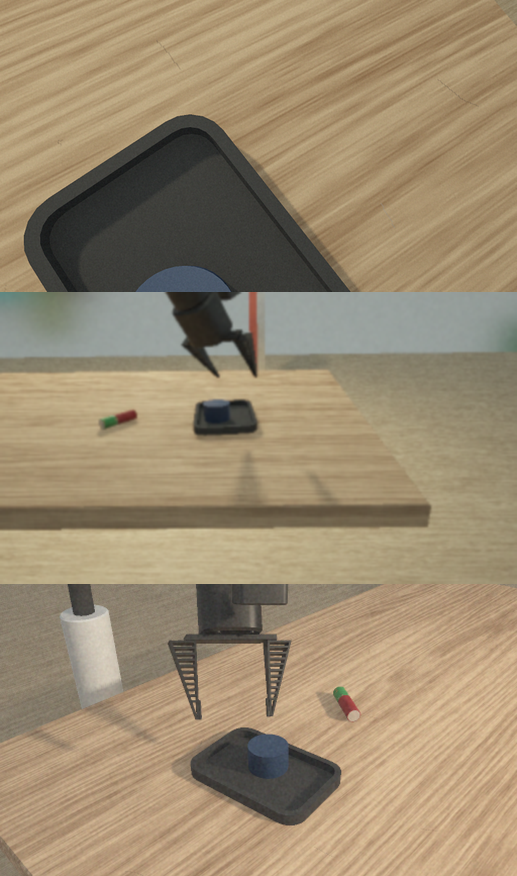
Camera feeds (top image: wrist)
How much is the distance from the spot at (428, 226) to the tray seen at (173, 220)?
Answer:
0.131 m
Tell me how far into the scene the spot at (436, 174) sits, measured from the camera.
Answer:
0.213 m
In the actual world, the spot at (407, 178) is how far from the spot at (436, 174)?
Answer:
0.017 m
